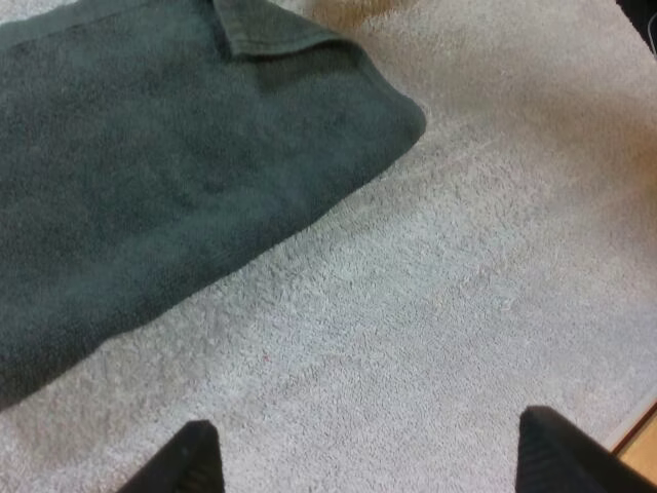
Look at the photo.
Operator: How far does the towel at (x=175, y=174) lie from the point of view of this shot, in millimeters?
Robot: 338 millimeters.
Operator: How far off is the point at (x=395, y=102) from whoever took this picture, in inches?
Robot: 15.9 inches from the camera.
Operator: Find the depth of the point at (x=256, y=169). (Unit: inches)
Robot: Maybe 13.8 inches.
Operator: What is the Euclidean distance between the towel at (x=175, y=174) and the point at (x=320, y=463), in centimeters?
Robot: About 16.9 centimeters, straight-line.
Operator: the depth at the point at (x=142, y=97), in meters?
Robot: Maybe 0.342 meters.
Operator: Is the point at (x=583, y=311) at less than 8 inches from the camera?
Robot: no
